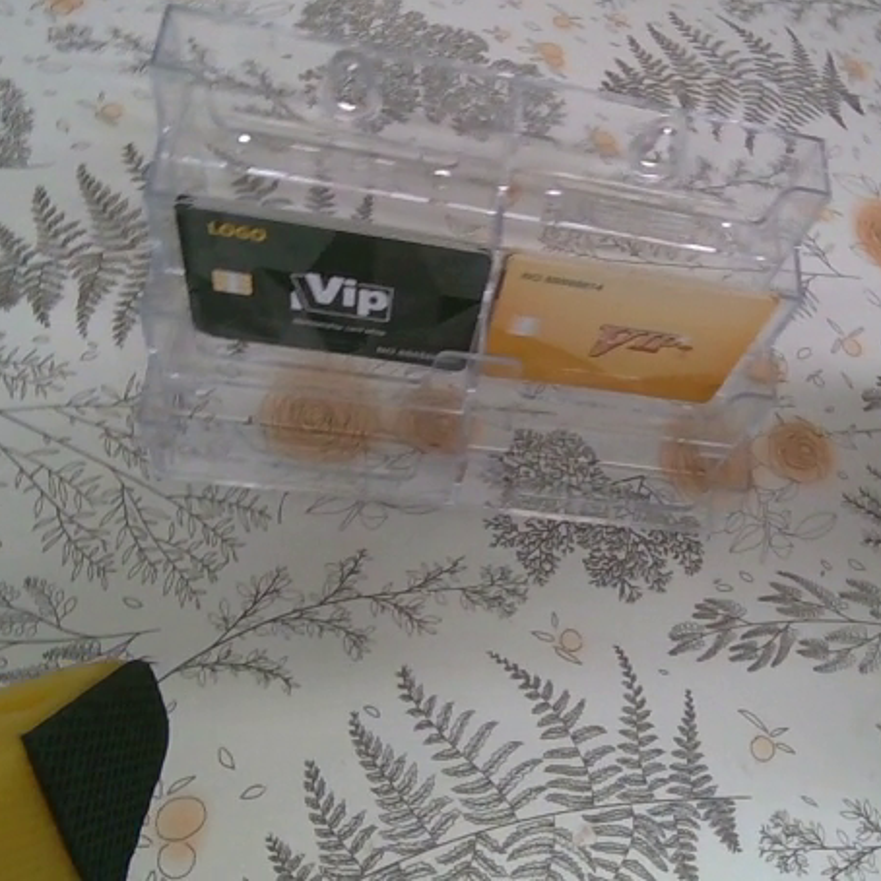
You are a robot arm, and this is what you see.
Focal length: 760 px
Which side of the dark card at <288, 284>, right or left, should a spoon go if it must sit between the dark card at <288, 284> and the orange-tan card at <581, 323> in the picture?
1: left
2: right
2
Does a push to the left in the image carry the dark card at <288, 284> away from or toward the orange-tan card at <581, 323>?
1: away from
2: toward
1
